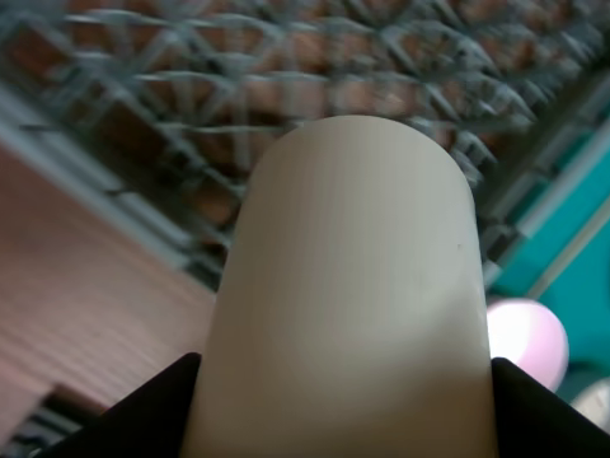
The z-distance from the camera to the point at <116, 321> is 13.8 inches.
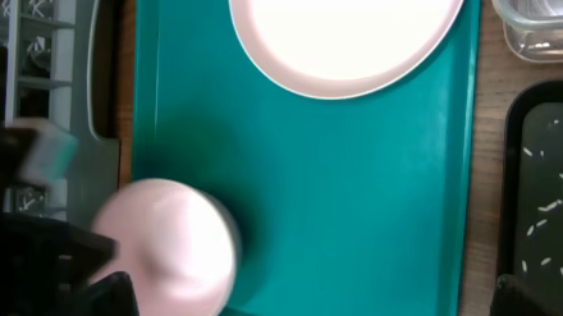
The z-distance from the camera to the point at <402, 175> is 11.7 inches.
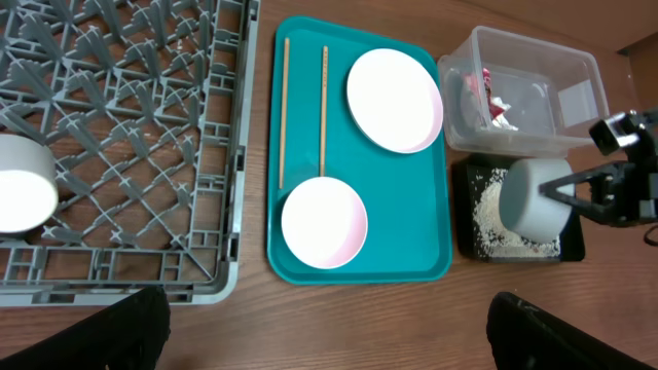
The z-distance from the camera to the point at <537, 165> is 17.0 inches.
